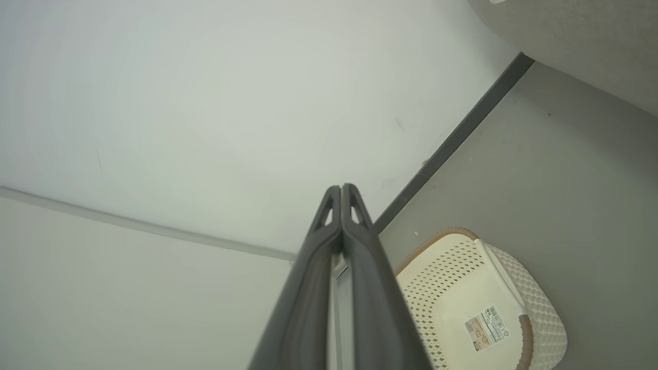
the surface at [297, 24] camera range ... 44 cm
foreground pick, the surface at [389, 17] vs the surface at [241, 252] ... The surface at [389, 17]
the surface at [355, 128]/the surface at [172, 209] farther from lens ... The surface at [172, 209]
